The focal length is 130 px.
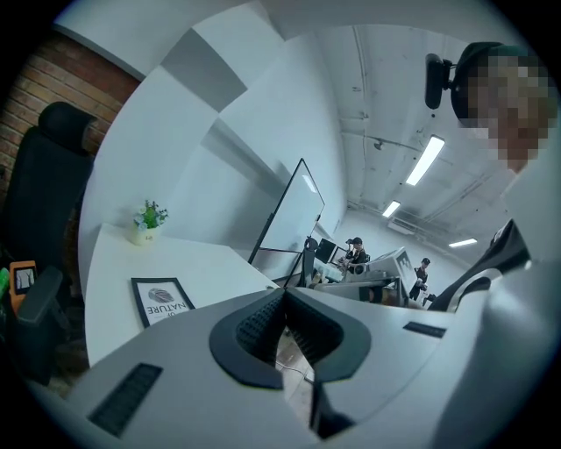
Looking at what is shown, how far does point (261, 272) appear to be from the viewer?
188.7cm

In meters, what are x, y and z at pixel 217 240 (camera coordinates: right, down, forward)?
(-0.574, 0.157, 1.102)

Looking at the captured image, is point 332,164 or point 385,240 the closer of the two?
point 332,164

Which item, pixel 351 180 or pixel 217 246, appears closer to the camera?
pixel 217 246

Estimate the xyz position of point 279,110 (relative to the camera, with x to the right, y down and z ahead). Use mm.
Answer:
(-27, -931, 903)

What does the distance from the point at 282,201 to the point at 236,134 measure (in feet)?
2.08

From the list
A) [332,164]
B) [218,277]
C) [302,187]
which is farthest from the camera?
[332,164]

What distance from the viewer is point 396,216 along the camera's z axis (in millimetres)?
3816

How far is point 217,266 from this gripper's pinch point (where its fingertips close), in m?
0.64

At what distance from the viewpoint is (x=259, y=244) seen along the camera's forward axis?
3.626ft

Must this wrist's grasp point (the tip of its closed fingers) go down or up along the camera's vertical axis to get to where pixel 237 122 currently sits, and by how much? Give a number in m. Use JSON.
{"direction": "up", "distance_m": 0.693}

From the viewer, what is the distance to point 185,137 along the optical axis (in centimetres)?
48.9

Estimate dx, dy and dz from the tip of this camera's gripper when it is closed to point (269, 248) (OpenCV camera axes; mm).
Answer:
(-133, 195, 1152)

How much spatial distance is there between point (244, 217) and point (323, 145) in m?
1.55

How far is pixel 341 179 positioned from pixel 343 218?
2.23 meters

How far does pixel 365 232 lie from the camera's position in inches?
178.15

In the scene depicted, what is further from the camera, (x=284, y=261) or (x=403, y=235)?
(x=403, y=235)

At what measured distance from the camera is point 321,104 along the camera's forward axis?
1314 mm

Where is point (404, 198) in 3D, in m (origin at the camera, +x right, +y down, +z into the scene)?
(3.507, -0.704, 2.974)

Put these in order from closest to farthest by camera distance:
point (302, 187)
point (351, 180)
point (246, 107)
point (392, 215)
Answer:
point (246, 107)
point (302, 187)
point (351, 180)
point (392, 215)

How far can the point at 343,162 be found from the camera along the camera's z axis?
2.78 meters

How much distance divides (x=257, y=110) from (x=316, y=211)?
1496 millimetres

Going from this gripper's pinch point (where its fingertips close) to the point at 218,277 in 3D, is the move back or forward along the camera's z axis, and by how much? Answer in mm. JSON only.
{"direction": "forward", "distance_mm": 424}

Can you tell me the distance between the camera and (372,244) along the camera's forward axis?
4.36 metres

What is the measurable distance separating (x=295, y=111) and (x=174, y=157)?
3.746 feet

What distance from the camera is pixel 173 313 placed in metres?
0.24

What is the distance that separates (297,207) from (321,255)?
183.1 cm
